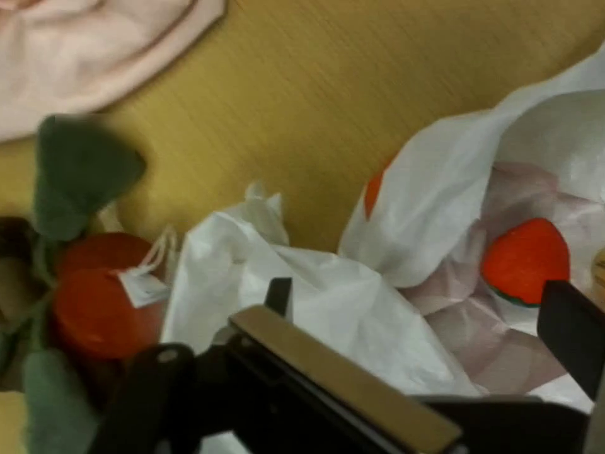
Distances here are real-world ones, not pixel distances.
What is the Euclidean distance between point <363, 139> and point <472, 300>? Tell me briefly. 12.0 centimeters
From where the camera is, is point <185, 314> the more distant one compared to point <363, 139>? no
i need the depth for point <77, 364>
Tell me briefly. 29.5 centimeters from the camera.
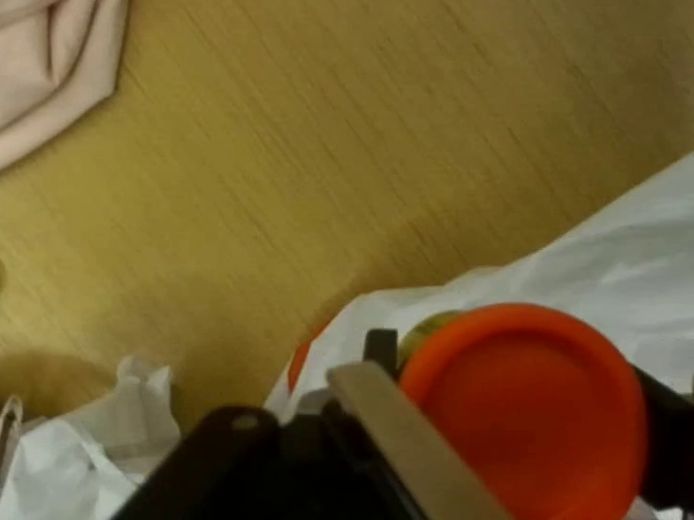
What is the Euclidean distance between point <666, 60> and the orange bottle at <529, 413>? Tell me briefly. 20.5 centimeters
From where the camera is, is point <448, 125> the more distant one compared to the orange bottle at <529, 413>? yes
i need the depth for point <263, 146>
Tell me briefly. 30.9 centimeters from the camera.
